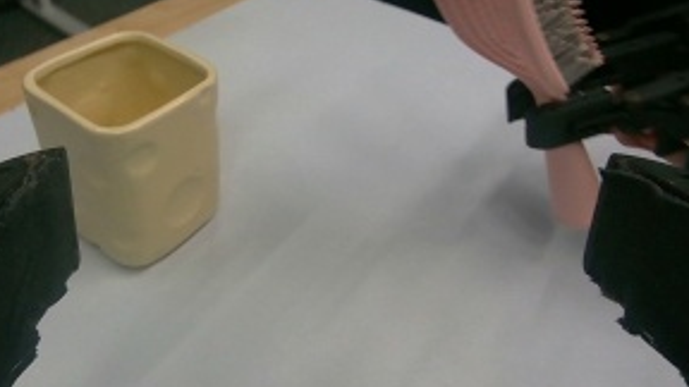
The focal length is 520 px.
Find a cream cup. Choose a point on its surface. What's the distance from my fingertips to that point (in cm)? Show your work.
Where the fingertips would meet: pixel (326, 185), depth ≈ 11.4 cm
Cream cup: pixel (125, 144), depth ≈ 24.6 cm
Forward = object depth − fingertip depth = 24.6 − 11.4 = 13.2 cm
Right of the fingertips ≈ -8.4 cm
Down from the fingertips ≈ -1.1 cm
Total distance = √(forward² + right² + down²) = √(13.2² + (-8.4)² + (-1.1)²) = 15.7 cm
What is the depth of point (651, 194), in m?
0.076
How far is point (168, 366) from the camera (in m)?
0.271
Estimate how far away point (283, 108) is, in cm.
45.0
